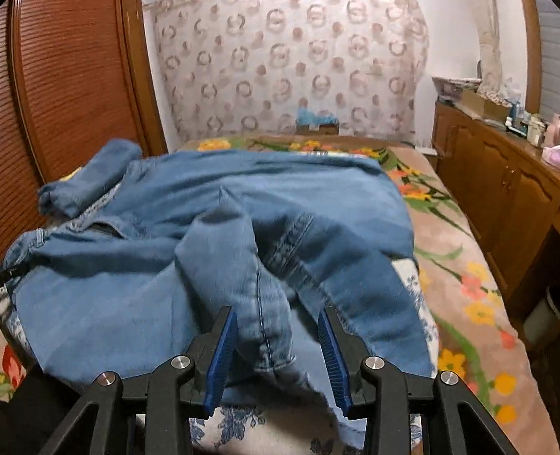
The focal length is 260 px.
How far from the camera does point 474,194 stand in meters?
1.346

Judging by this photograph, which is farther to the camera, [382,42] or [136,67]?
[382,42]

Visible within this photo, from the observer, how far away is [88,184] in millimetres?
350

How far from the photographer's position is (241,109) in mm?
2118

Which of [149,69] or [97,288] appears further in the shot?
[149,69]

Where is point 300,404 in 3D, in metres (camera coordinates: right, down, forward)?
(0.012, 0.098, 0.120)

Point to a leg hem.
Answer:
(262, 328)

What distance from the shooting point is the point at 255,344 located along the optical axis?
0.113 m

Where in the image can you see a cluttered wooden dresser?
(529, 174)

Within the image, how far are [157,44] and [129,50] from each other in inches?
43.50

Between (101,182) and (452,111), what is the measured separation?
2178mm

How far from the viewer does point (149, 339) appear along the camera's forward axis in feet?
0.481

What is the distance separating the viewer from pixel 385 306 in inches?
5.70

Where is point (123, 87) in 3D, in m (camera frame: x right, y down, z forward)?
(-0.841, -0.779, 1.070)

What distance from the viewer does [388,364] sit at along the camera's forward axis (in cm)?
6.8

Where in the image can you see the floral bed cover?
(467, 278)

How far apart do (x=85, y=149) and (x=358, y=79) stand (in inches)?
78.00

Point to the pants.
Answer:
[205,224]

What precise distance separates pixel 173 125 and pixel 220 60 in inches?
31.34

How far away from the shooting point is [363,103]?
1.931 meters

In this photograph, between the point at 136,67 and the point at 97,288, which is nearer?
the point at 97,288
